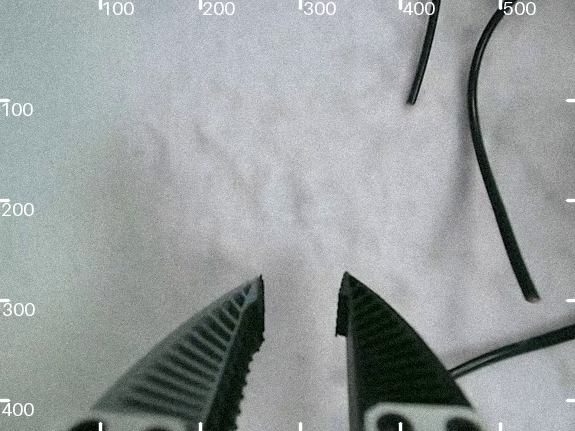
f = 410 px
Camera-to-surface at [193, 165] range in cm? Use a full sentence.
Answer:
The distance between the lens and the surface at [193, 165] is 15.9 centimeters.
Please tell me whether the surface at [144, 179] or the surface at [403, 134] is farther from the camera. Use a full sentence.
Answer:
As for the surface at [144, 179] and the surface at [403, 134], the farther away is the surface at [144, 179].
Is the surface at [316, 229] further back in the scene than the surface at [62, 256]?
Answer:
no
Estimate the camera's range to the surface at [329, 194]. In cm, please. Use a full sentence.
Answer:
The range from the camera to the surface at [329, 194] is 14.6 centimeters.
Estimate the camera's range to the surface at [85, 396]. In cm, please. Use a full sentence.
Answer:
The estimated depth of the surface at [85, 396] from the camera is 16.3 centimeters.
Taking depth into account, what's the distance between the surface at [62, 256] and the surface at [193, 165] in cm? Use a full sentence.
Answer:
Measured in 3D, the distance from the surface at [62, 256] to the surface at [193, 165] is 6.8 centimeters.
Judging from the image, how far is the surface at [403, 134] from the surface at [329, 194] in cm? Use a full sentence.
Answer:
Measured point to point, the surface at [403, 134] and the surface at [329, 194] are 3.3 centimeters apart.
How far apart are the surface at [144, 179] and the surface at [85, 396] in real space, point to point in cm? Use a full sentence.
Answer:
The surface at [144, 179] and the surface at [85, 396] are 8.9 centimeters apart.
